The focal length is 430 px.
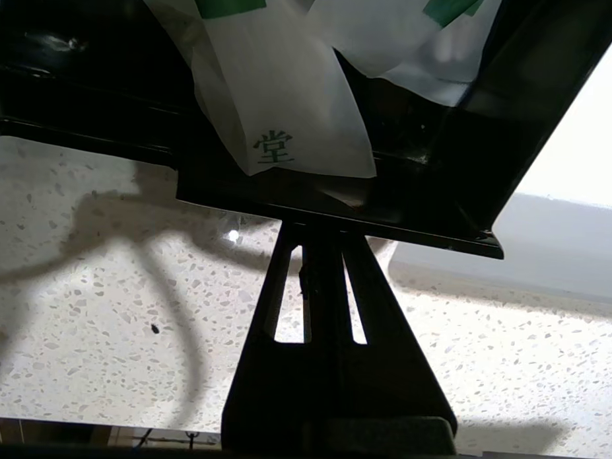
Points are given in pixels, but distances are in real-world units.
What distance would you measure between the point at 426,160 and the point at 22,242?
15.8 centimetres

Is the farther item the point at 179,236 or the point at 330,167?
the point at 179,236

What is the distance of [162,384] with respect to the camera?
22.4cm

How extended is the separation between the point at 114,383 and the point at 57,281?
7.2 cm

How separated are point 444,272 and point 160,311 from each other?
13.9cm

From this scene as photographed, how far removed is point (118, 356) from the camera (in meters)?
0.21

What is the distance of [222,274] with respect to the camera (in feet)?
0.62

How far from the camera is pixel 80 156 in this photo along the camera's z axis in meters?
0.15

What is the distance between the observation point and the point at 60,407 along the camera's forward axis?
0.22 meters

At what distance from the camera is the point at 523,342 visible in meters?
0.23

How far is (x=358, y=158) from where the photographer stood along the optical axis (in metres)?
0.13

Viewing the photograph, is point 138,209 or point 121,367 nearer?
point 138,209

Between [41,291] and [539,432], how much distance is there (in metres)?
0.30

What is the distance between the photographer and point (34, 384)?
0.690 ft

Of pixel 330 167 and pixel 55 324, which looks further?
pixel 55 324

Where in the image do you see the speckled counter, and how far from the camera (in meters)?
(24, 286), 0.176 meters

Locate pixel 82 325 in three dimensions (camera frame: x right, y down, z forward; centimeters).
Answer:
(-10.4, 4.5, 19.3)

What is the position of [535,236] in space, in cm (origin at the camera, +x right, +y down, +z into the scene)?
(14.5, 0.5, 28.0)
